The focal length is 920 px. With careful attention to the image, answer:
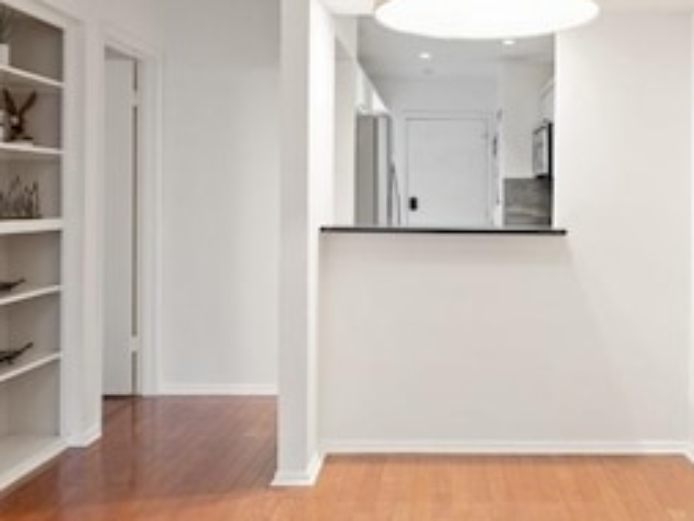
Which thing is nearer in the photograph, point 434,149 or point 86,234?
point 86,234

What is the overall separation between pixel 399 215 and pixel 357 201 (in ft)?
6.46

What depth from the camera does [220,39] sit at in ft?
18.4

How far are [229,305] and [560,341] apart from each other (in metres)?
2.17

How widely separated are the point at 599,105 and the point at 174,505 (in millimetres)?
2551

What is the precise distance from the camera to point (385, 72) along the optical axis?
8.14m

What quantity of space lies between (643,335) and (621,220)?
1.84 feet

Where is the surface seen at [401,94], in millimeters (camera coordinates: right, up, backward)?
(547, 1597, -8737)

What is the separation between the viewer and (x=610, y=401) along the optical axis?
170 inches

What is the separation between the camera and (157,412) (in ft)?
17.5

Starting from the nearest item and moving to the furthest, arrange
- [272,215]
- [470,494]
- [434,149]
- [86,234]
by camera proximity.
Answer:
[470,494]
[86,234]
[272,215]
[434,149]

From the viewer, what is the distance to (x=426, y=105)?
28.6 feet

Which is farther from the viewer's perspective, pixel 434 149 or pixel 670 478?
pixel 434 149

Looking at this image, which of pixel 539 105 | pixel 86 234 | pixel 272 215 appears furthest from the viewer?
pixel 539 105

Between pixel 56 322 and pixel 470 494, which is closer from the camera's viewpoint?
pixel 470 494

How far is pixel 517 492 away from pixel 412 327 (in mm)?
959

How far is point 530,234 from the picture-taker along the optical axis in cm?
429

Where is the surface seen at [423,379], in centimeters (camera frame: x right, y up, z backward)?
(38, -56, -441)

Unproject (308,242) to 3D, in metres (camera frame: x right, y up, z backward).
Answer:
(-0.15, 0.08, -3.95)

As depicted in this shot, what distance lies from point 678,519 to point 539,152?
12.8 ft

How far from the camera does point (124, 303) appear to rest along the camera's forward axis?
223 inches

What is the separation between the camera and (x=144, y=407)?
18.0 ft

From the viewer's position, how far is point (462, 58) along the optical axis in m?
7.31
